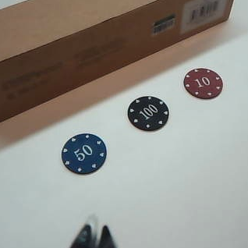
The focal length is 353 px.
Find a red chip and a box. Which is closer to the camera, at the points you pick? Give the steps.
Red chip: at (202, 82), depth ≈ 35.1 cm
Box: at (84, 27), depth ≈ 30.2 cm
Comparison: 30.2 < 35.1
Closer to the camera: box
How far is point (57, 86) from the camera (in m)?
0.33
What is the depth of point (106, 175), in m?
0.29
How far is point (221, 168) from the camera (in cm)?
29.6
